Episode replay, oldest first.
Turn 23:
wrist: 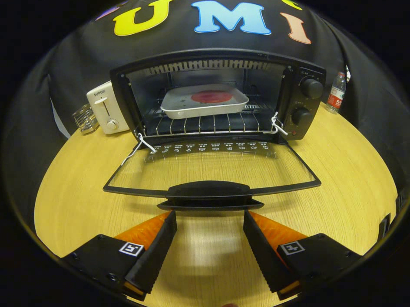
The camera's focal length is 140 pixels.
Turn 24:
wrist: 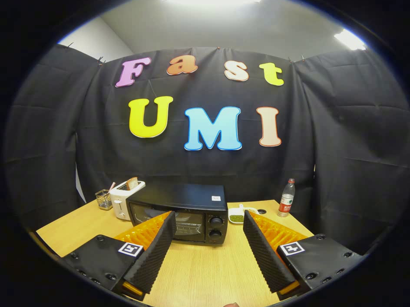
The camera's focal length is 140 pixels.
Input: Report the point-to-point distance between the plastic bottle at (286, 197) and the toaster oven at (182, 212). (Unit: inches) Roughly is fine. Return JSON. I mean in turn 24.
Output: {"result_in": 19}
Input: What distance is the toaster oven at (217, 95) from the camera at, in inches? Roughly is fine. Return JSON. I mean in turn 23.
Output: {"result_in": 9}
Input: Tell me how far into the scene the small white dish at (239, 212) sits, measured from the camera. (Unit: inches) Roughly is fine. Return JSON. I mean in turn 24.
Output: {"result_in": 24}
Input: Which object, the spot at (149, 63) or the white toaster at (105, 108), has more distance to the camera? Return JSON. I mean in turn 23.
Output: {"result": "white toaster at (105, 108)"}
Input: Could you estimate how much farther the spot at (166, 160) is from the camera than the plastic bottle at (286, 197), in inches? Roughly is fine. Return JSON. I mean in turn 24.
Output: {"result_in": 14}
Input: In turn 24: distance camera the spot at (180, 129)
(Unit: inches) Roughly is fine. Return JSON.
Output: {"result_in": 36}
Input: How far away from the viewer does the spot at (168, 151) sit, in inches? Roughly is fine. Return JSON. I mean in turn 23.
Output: {"result_in": 10}
